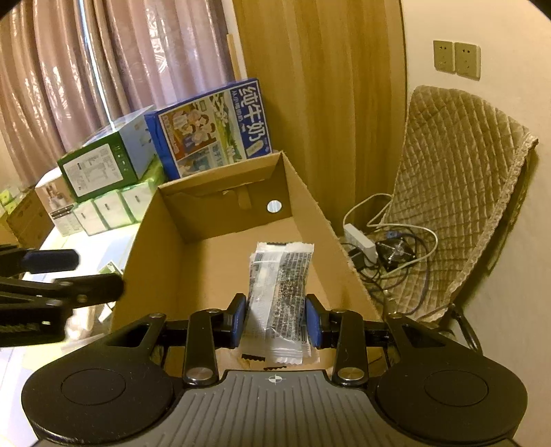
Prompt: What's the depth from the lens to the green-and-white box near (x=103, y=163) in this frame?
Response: It's 46.2 cm away.

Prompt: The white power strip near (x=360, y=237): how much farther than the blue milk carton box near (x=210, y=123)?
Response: Looks like 22.3 cm.

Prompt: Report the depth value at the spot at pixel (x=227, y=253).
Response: About 43.1 cm from the camera.

